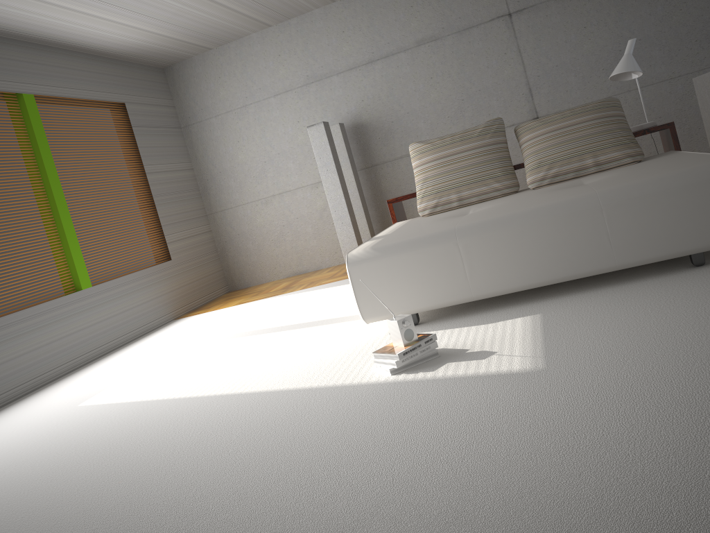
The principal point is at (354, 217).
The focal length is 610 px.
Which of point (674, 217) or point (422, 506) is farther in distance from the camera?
point (674, 217)

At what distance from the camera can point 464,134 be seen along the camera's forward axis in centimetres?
485

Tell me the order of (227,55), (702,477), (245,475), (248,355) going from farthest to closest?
(227,55) > (248,355) > (245,475) > (702,477)

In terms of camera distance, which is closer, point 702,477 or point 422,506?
point 702,477

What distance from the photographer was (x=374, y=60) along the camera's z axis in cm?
745

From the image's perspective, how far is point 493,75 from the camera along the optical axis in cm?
710

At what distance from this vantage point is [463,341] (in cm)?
306

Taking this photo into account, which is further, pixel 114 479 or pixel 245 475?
pixel 114 479

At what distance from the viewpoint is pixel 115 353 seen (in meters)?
5.83

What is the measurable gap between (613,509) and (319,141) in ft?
18.5

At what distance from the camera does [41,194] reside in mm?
5841

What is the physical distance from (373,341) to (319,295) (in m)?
2.27

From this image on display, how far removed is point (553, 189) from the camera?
4.04 metres

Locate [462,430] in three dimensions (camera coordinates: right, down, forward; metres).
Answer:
(0.36, 0.72, 2.06)

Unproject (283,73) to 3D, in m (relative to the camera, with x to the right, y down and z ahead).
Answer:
(-0.90, -1.83, 7.78)

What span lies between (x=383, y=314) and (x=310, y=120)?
181 inches

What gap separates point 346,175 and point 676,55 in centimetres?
384

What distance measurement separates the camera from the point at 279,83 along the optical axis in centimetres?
781

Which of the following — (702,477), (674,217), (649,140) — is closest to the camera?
(702,477)

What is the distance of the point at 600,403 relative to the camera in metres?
1.97

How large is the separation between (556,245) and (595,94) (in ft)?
13.7

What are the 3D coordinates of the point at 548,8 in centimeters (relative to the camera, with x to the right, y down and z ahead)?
(217, -233, 685)

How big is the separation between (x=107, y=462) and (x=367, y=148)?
17.6ft
